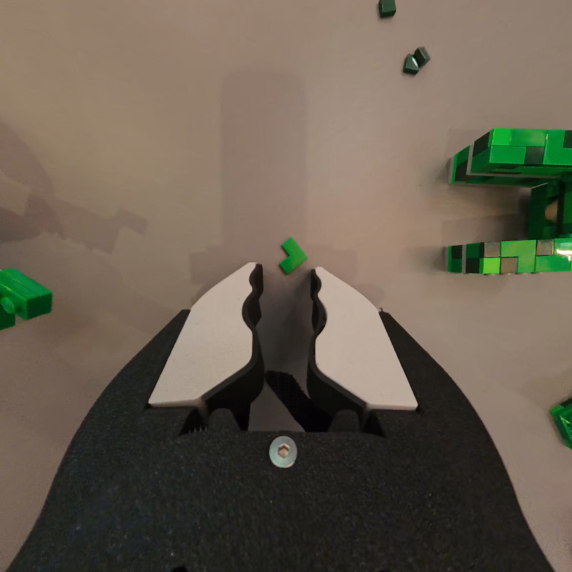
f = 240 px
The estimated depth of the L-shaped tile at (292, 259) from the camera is 5.7 inches.
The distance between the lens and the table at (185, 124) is 5.3 inches.
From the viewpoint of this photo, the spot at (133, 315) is 5.7 inches away.
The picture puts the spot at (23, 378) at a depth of 5.7 inches.
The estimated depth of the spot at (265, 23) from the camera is 5.2 inches.
